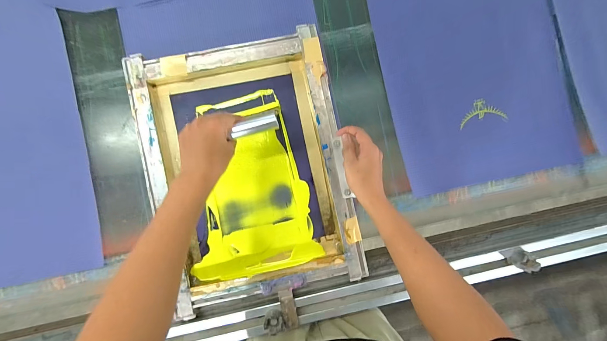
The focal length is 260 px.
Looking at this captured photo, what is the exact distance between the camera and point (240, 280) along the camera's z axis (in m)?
0.501

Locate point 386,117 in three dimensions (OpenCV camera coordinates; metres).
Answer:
(0.172, -0.110, 0.550)

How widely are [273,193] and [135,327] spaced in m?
0.306

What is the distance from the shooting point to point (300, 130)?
540 millimetres

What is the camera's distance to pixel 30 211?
702mm

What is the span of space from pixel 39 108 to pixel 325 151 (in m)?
0.737

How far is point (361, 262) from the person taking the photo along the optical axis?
0.515 m

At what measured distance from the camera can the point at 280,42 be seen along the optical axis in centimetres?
51.4

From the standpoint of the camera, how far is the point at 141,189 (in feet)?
1.721

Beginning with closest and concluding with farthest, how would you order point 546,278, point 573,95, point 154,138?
1. point 154,138
2. point 573,95
3. point 546,278

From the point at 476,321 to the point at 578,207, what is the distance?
1.529 feet

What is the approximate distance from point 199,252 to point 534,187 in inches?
28.56

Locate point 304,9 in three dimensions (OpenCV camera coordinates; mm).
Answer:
(2, -332, 547)

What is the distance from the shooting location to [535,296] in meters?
1.366

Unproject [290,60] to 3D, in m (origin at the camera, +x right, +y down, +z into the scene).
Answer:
(-0.026, -0.218, 0.526)

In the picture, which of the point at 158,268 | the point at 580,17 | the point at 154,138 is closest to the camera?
the point at 158,268

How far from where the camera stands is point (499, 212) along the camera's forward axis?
4.546ft

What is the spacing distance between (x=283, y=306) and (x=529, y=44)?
76.3 centimetres

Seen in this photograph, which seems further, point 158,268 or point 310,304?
point 310,304

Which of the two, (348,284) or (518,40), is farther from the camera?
(518,40)

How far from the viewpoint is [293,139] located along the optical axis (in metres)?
0.539

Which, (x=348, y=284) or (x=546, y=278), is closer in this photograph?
(x=348, y=284)

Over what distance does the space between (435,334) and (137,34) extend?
2.344 ft
